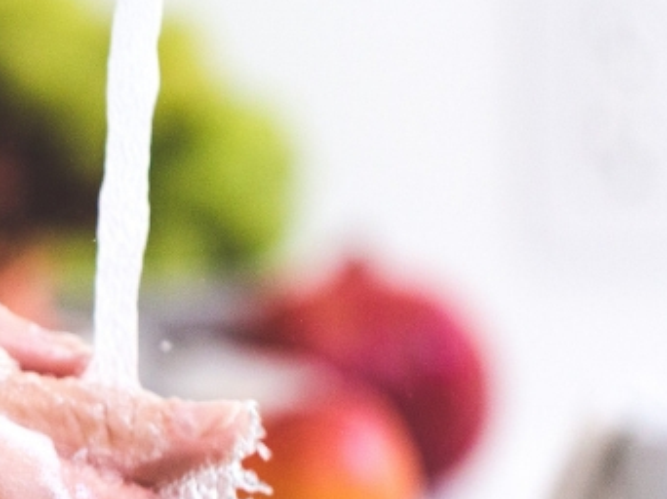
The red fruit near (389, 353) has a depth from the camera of 93.5 cm.
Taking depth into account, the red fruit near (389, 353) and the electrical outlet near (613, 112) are 15.8 cm apart.
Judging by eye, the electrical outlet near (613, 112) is 101.9 cm from the camera.
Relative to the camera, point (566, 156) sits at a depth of 102.1 cm.
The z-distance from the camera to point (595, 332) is 103.7 cm.
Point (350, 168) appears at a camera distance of 102.3 cm.
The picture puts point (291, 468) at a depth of 79.7 cm.
